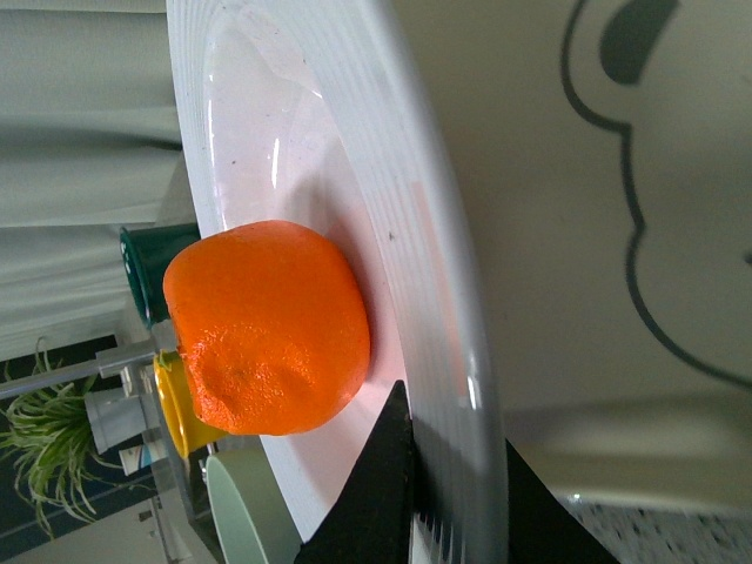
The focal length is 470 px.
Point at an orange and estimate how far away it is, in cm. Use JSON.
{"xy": [264, 330], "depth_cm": 12.6}
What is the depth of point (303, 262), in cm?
13.7
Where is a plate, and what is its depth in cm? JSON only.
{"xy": [400, 235], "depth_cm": 6.6}
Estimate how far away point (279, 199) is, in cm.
17.9
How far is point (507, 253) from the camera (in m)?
0.126
